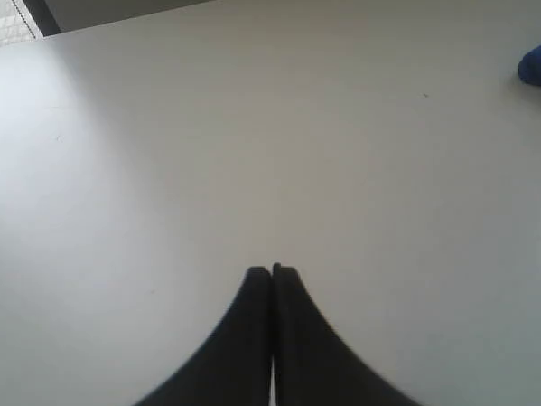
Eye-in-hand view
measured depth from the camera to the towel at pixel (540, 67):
34.6 cm.
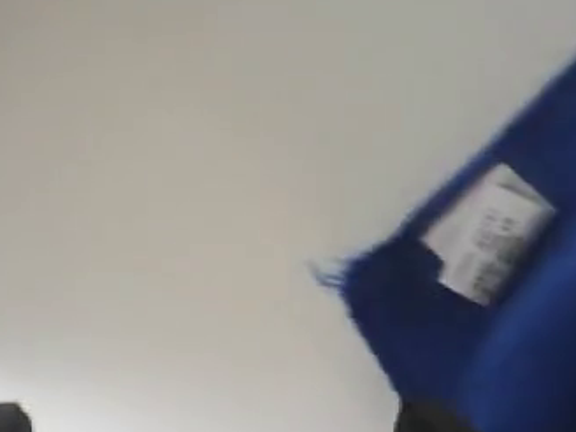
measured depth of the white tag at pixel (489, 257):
20.0 cm.
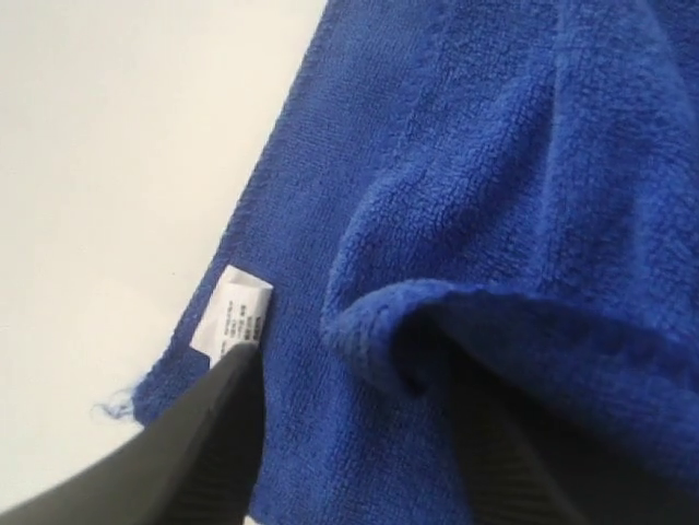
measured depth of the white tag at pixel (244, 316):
14.6 cm.
